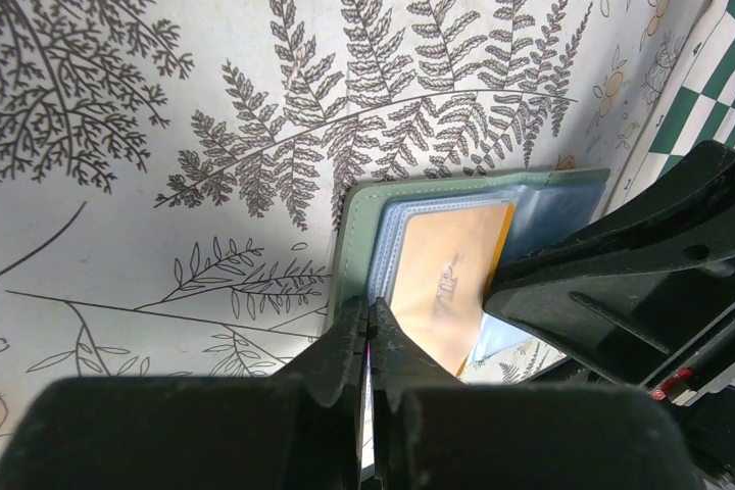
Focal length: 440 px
the tan credit card located at (452, 239) sideways correction ... Right 1.2 in
fingertips to the tan credit card located at (452, 239) along approach axis ... 0.9 in
